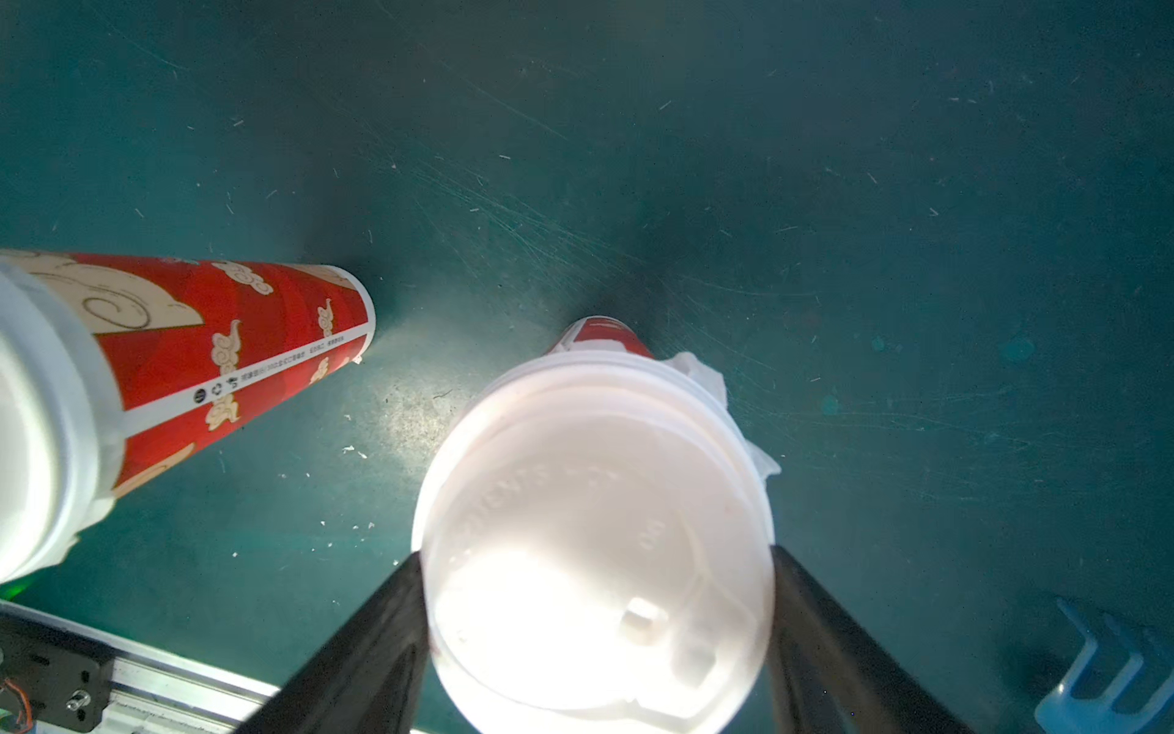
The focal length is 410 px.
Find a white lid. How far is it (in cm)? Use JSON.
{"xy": [593, 536], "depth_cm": 8.1}
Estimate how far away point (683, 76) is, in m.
0.235
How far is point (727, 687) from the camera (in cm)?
8.1
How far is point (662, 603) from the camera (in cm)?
8.0
